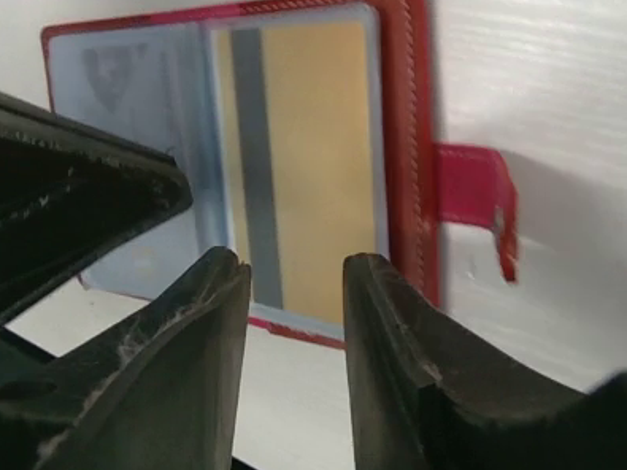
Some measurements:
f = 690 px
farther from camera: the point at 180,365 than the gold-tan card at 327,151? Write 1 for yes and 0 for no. 0
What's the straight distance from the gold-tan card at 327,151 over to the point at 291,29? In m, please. 0.037 m
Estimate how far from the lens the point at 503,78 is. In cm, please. 16.6 cm
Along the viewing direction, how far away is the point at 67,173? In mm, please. 183 mm
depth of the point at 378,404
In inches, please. 4.0 in
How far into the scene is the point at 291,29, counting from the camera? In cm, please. 19.2 cm
